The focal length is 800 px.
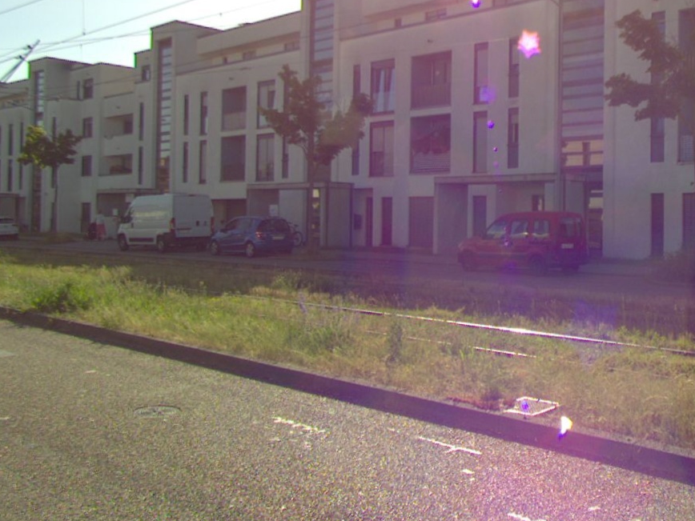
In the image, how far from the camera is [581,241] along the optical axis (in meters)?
21.3

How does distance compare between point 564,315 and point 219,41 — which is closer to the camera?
point 564,315

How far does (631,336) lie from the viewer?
980 cm

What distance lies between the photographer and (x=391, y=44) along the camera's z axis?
36.4m

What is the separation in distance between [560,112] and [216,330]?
2394cm

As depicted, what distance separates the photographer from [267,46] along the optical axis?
155ft

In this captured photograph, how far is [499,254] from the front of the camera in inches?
870

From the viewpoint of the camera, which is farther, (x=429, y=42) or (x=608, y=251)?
(x=429, y=42)

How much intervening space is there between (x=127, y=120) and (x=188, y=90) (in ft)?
42.4

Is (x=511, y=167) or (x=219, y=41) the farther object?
(x=219, y=41)

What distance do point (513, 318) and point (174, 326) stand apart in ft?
17.1

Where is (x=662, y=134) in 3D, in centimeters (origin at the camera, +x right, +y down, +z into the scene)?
(1088, -419, 2618)

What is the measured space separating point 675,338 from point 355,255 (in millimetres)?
23944

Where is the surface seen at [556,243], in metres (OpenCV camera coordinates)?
(5.54, -0.41, 20.69)

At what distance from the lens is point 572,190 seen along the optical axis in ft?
85.0

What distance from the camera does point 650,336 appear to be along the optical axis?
375 inches

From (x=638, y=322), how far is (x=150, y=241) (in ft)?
93.1

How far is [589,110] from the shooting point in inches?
1227

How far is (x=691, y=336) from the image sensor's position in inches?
373

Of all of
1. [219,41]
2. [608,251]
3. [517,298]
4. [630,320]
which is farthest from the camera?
[219,41]

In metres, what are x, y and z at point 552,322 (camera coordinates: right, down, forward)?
(2.93, 0.87, 11.18)

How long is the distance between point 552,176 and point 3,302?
17633 millimetres

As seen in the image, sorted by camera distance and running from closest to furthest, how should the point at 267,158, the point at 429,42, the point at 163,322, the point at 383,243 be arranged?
the point at 163,322
the point at 429,42
the point at 383,243
the point at 267,158
